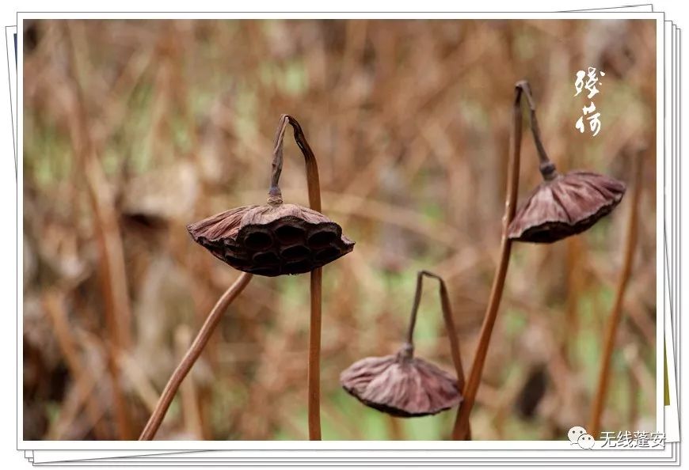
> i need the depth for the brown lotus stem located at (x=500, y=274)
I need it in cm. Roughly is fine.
72 centimeters
